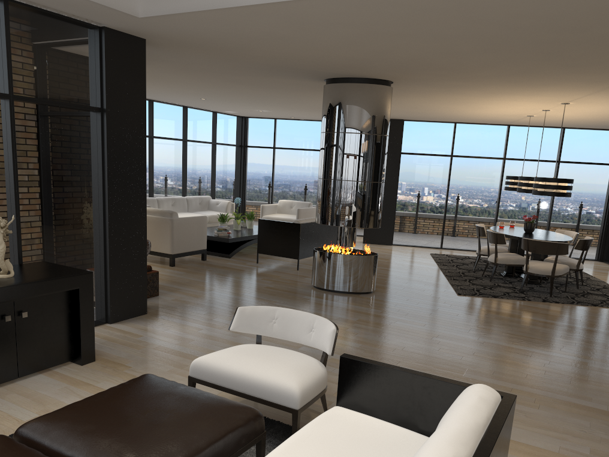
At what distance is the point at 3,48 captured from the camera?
13.7 feet

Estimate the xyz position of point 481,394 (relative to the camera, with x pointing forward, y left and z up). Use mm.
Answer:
(2035, -697, -655)

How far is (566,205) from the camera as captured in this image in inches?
449

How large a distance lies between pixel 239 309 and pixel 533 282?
20.6 feet

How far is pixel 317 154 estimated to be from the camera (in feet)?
43.5

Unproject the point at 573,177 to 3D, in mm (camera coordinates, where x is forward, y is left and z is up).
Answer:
(11346, -5684, 1060)

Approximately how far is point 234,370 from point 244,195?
35.0 feet

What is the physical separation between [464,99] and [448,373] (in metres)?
5.00

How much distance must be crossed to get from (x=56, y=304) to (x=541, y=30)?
4190mm

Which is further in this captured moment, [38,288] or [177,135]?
[177,135]

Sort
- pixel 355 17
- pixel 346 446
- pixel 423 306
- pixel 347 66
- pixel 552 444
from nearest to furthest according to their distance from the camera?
pixel 346 446
pixel 552 444
pixel 355 17
pixel 347 66
pixel 423 306

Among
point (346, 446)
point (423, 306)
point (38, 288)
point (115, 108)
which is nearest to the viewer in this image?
point (346, 446)

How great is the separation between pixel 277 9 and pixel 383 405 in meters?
2.94

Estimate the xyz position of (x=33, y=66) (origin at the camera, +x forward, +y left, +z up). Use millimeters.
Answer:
(4410, 2186, 1298)

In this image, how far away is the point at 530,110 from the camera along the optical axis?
882cm

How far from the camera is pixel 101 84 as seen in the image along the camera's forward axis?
4.92 metres

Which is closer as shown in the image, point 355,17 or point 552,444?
point 552,444

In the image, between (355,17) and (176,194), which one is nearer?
(355,17)

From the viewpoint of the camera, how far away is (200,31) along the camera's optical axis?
190 inches

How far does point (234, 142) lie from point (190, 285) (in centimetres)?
683

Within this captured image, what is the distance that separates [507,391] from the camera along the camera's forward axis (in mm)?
4051

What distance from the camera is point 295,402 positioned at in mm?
2858

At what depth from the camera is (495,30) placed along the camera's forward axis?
423cm
